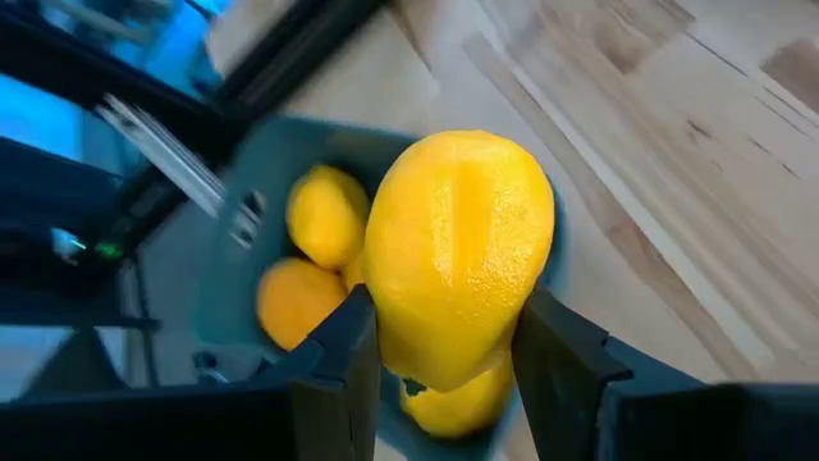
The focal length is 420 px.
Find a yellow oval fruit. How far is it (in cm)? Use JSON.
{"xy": [460, 250], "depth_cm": 8.8}
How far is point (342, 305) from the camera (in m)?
0.09
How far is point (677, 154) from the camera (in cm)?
20.9
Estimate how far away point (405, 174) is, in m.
0.10
